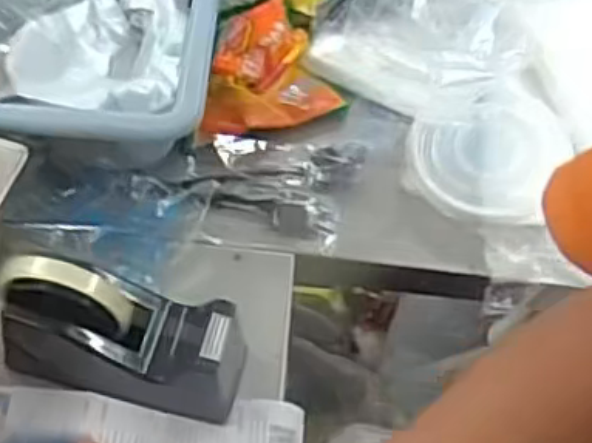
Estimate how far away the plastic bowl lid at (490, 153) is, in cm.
69.7
